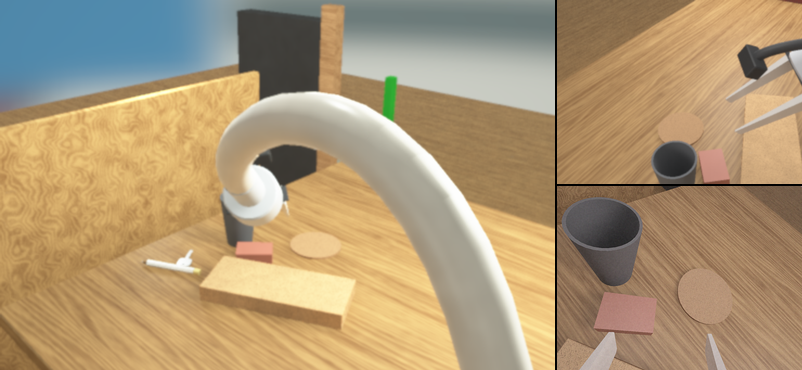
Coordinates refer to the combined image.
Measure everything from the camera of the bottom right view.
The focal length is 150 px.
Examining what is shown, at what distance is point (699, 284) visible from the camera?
24.9 centimetres

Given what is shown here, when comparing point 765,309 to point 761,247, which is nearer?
point 765,309

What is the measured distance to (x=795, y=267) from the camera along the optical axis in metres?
0.348

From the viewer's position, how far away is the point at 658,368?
0.593ft

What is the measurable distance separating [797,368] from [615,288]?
0.303m

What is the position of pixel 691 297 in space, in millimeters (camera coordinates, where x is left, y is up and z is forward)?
(-18, -30, 233)

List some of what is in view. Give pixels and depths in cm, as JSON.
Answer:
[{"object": "block", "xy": [626, 314], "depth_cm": 17.7}, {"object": "coaster", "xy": [705, 296], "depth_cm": 24.0}, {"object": "cup", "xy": [605, 232], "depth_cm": 18.6}]

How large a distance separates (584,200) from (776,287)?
34.4 cm

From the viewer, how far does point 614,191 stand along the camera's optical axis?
626 millimetres

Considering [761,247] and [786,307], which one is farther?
[761,247]

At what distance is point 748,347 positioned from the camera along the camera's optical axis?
0.739ft

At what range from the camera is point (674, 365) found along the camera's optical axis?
18.7 cm

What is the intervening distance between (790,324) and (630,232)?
1.006 ft

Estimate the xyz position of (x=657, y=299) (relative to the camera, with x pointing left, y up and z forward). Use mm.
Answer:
(32, -33, 220)

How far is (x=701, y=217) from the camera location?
1.111 feet

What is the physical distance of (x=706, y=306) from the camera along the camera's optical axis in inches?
9.14

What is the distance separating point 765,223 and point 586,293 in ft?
1.456

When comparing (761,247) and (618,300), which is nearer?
(618,300)
